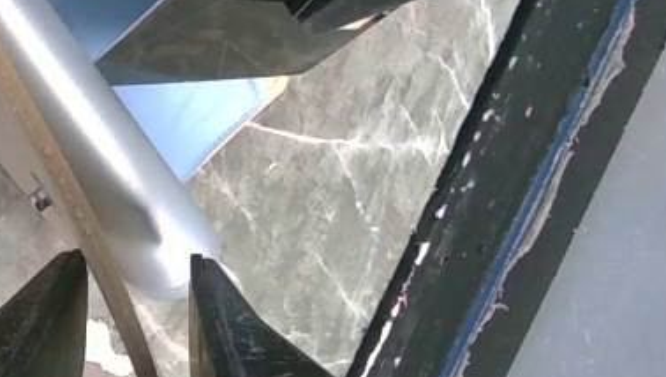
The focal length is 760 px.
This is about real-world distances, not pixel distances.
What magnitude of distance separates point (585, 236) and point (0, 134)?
1.096 ft

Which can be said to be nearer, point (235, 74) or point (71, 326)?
point (71, 326)

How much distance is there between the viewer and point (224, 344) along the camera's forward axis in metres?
0.10

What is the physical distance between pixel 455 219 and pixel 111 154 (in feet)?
0.69

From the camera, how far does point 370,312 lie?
312 mm

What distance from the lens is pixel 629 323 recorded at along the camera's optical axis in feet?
1.69

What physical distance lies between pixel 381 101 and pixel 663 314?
0.37 metres

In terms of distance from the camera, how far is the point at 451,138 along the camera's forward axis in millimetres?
309

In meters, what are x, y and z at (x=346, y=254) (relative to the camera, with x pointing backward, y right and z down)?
(-0.286, 0.004, 0.024)

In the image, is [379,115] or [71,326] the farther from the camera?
[379,115]

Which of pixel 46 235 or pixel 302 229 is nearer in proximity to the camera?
pixel 46 235

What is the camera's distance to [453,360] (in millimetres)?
366

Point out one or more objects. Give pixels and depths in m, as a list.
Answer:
- silver-grey card [215, 2]: 0.144 m

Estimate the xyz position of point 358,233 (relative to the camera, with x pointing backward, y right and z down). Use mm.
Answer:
(-287, 8, 16)

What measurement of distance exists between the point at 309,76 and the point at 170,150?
6.3cm

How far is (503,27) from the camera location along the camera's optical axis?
30.8 centimetres

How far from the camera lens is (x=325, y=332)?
11.57 inches

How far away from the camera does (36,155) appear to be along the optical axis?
0.428ft
